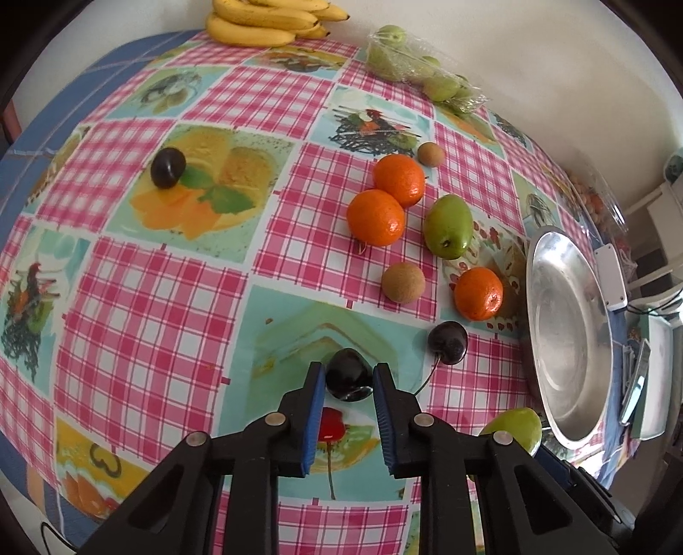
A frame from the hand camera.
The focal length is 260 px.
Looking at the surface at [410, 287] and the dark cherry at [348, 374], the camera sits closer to the dark cherry at [348, 374].
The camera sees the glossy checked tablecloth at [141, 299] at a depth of 120 mm.
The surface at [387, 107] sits 232 mm from the camera.
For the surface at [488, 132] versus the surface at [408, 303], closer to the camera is the surface at [408, 303].
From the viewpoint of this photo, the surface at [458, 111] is 275 mm away.
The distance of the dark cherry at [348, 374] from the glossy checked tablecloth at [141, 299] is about 127 mm.
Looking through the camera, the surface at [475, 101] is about 244 mm away.
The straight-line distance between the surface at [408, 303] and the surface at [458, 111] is 315 mm.
